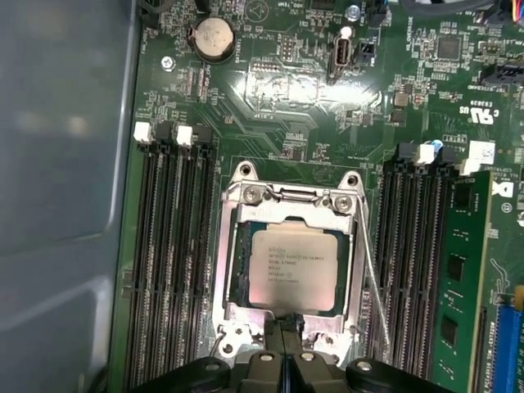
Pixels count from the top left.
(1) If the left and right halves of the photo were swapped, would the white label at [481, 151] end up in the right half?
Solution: No.
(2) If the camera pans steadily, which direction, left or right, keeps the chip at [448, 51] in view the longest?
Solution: Right.
